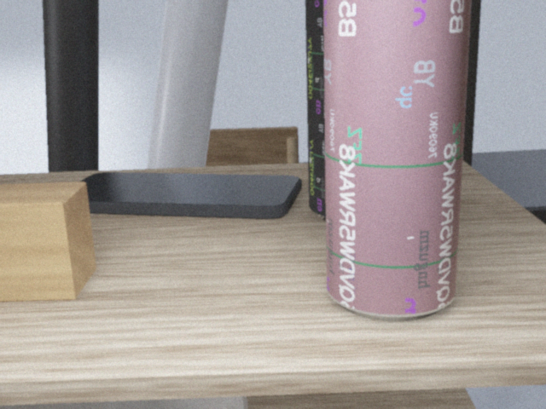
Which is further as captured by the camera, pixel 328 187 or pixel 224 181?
pixel 224 181

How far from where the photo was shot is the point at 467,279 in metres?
0.288

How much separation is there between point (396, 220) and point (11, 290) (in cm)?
16.6

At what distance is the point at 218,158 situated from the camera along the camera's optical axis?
1.885 metres

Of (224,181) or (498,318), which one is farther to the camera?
(224,181)

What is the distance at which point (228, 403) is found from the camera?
461 millimetres

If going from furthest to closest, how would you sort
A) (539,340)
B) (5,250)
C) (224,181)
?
(224,181), (5,250), (539,340)

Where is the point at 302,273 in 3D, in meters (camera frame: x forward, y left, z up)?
(0.300, -0.014, -0.032)

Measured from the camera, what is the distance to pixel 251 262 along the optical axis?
0.316 metres

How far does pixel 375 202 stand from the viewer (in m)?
0.236

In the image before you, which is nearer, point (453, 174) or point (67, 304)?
point (453, 174)

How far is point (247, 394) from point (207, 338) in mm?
31

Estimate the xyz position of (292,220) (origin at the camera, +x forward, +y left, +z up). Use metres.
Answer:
(0.375, -0.011, -0.009)

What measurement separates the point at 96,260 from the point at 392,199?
163mm

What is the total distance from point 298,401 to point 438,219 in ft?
1.009

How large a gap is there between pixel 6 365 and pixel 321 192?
0.187 m

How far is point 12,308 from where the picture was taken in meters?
0.275

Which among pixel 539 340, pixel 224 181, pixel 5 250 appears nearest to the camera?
pixel 539 340

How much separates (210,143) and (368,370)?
5.519 ft

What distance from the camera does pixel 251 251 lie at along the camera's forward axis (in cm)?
32.9

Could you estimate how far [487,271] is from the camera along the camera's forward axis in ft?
0.970

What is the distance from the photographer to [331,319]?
25.6 cm

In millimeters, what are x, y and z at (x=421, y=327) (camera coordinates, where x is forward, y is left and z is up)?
(247, -57, -47)
